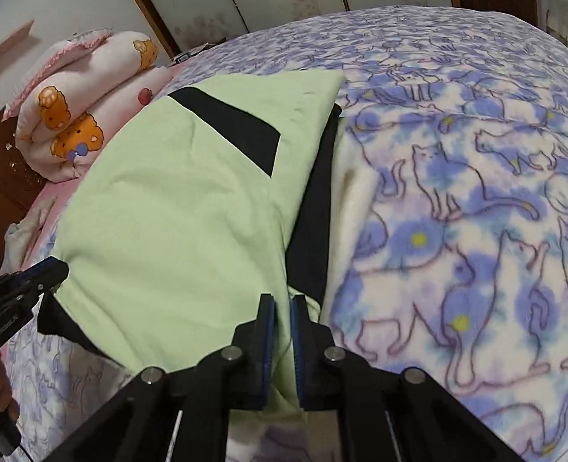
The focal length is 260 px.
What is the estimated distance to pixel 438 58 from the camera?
34.3 cm

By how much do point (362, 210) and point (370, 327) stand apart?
96 millimetres

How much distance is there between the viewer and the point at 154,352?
12.1 cm

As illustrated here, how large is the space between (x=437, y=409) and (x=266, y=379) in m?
0.052

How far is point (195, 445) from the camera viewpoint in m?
0.040

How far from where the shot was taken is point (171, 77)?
3.020 feet

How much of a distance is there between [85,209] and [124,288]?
10.1 centimetres

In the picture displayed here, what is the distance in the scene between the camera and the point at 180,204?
0.546ft

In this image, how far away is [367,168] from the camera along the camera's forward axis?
0.232 metres

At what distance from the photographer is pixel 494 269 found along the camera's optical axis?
0.474 feet

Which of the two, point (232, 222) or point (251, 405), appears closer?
point (251, 405)

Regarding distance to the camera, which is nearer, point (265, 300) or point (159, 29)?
point (265, 300)

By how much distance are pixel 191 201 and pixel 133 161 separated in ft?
0.296

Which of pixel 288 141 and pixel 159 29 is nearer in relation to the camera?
pixel 288 141

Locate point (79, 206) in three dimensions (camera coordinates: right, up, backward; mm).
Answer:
(-191, 23, -188)

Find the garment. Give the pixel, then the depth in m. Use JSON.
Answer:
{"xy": [181, 205], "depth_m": 0.166}

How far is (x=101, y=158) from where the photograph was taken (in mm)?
227

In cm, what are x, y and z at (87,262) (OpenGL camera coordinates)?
(-14.9, -2.3, -15.6)
